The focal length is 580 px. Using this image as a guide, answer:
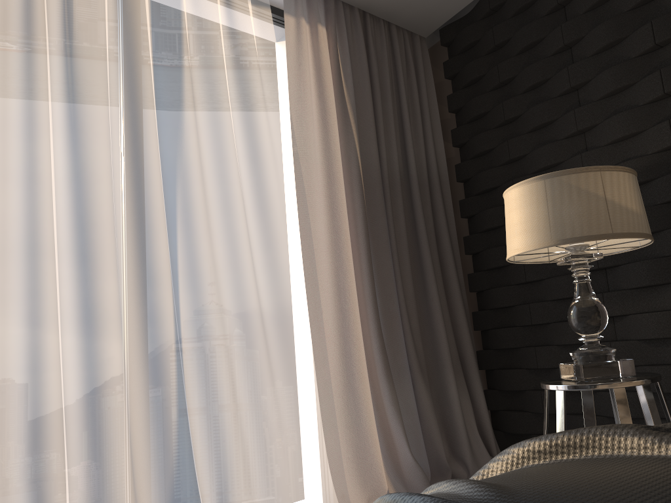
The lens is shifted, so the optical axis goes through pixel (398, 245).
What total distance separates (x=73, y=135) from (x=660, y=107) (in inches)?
83.7

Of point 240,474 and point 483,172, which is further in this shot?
point 483,172

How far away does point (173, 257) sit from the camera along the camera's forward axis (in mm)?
2142

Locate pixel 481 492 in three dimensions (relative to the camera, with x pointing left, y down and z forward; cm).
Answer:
(-8, 26, 60)

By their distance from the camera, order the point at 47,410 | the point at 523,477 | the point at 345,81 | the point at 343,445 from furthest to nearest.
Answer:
the point at 345,81, the point at 343,445, the point at 47,410, the point at 523,477

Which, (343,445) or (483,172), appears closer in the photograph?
(343,445)

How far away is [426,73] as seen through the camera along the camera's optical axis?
3.32 m

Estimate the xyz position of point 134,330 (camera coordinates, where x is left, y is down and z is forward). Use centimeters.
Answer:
(92, 29, 201)

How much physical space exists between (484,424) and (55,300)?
1.93 m

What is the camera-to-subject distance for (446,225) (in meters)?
3.06

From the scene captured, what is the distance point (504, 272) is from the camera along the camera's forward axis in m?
2.85

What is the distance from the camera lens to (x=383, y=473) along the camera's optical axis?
2.42 metres

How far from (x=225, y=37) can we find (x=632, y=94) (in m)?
1.72

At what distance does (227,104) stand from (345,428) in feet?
4.71

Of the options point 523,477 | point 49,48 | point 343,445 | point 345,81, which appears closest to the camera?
point 523,477

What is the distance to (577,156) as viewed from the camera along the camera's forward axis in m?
2.47

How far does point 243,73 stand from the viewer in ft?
8.09

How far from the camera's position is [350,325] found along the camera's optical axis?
8.20 ft

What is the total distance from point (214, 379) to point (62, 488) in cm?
57

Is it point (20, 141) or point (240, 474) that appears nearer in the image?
point (20, 141)

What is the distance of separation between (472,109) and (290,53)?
3.18 ft

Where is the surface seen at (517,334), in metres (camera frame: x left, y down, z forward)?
(-0.57, 0.42, 2.75)

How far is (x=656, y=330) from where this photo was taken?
2158mm
